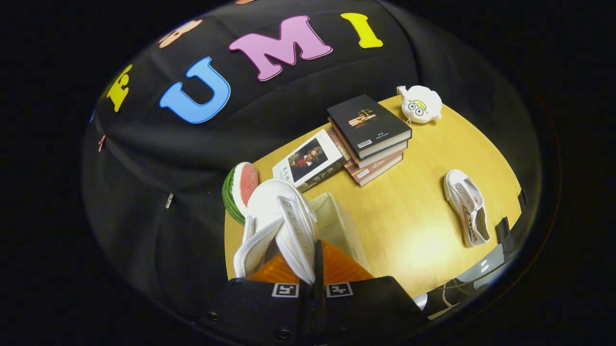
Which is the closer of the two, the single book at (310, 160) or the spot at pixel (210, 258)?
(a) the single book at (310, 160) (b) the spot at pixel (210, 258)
a
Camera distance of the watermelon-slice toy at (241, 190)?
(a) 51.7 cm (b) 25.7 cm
a
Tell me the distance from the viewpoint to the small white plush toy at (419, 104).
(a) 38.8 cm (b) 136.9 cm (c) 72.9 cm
a
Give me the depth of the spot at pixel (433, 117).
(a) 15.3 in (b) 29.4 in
a
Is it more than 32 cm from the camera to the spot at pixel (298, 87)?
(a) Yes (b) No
a
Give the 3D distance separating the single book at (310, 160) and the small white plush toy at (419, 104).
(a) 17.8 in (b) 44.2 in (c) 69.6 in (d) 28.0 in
a
